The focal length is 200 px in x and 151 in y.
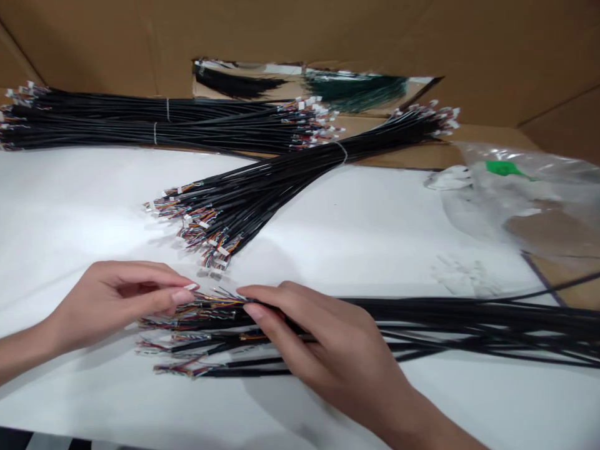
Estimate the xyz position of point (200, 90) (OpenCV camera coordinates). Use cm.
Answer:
(-18.9, -38.1, 37.4)

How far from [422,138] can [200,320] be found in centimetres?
52.1

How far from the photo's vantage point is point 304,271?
10.52 inches

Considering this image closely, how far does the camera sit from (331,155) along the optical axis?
332 mm

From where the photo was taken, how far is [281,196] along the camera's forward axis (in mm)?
282

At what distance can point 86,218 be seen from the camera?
16.1cm

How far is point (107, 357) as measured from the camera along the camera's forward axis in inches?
4.87

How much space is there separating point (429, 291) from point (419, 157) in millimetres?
300

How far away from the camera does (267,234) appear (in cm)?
27.0

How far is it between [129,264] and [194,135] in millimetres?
283

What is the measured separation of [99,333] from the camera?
8.9 centimetres

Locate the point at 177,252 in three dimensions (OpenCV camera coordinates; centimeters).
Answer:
(-13.4, 4.6, 20.3)

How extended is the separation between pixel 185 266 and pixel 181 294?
0.086m

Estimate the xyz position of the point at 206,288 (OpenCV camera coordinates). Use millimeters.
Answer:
(-93, 95, 201)

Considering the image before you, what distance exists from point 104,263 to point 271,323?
0.134m

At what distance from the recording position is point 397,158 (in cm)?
45.3

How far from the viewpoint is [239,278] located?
22.5 centimetres

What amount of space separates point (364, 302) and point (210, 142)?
0.346 metres
